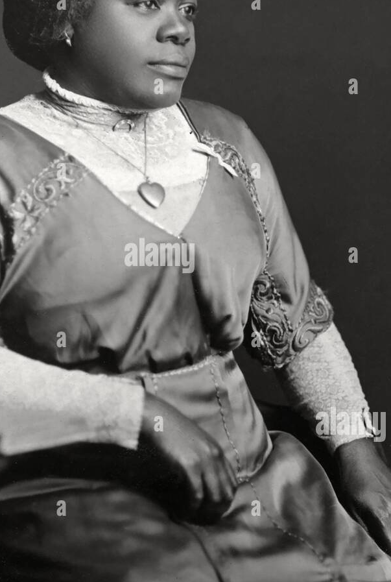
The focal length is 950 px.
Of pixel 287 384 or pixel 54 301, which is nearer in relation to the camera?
pixel 54 301

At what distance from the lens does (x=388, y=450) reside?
5.05 feet

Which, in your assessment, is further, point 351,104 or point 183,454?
point 351,104

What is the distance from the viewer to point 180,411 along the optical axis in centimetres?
132

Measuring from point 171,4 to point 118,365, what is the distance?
0.50 meters

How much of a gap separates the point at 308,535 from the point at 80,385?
0.39 m

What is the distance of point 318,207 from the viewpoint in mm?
1554

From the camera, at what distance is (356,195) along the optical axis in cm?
156

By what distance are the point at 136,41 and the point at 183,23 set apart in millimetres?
73

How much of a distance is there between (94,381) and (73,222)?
219 mm

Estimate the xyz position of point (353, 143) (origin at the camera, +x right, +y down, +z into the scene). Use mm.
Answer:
(256, -238, 1555)

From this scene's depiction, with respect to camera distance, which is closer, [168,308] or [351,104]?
[168,308]

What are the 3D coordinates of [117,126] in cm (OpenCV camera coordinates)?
(-11, -23, 135)

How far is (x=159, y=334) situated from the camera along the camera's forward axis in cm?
130

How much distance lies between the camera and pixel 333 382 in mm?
1484

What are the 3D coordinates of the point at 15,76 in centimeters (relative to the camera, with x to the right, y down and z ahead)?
(-26, -31, 139)

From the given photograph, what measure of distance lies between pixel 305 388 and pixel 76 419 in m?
0.41

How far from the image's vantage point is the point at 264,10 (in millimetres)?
1528

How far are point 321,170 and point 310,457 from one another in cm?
46

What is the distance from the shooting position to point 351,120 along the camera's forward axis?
1.56m

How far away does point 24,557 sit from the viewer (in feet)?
4.07
